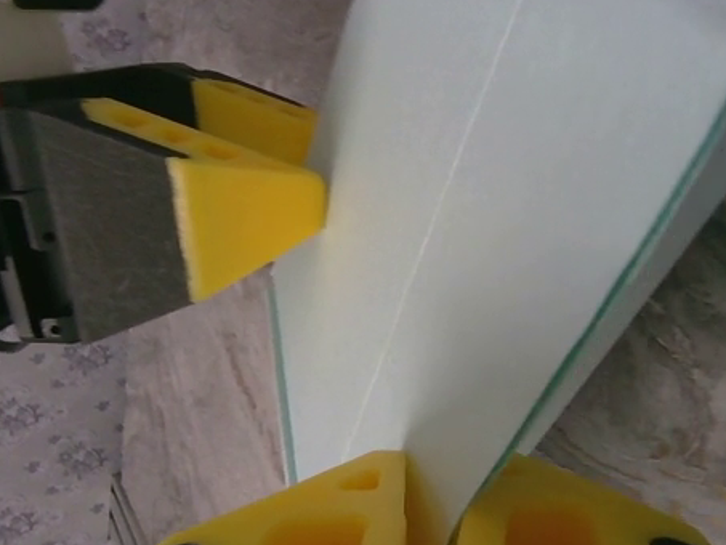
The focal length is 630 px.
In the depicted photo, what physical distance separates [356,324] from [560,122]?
0.074 m

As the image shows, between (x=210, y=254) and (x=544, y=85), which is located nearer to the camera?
(x=544, y=85)

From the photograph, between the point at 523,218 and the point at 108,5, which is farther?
the point at 108,5

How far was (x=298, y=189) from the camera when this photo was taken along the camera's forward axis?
0.157 meters

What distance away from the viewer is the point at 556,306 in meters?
0.065

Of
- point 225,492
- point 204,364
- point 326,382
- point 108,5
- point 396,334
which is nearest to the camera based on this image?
point 396,334

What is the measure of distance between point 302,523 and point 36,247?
0.396 feet

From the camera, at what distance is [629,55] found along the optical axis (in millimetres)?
57

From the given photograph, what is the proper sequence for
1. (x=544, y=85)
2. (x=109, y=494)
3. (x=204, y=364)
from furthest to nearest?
(x=109, y=494) > (x=204, y=364) > (x=544, y=85)

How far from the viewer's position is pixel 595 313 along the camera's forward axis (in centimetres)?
6.0

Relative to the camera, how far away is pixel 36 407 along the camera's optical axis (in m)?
0.701

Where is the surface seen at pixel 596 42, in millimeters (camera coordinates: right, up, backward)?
(24, 24, -61)

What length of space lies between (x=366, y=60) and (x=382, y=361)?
0.073 meters

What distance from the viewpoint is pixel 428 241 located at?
0.324ft

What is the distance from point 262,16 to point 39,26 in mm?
185

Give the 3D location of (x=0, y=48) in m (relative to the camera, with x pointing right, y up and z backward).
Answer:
(-0.101, 0.063, -0.180)

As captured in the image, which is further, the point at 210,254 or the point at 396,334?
the point at 210,254

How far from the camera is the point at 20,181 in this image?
15.6 cm

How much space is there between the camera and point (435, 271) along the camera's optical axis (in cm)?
9.5

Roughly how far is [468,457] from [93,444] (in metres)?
0.748

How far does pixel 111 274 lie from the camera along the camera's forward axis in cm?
15.6

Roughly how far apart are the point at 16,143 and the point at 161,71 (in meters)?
0.070

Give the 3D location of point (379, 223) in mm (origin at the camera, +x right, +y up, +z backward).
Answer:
(3, 10, -124)
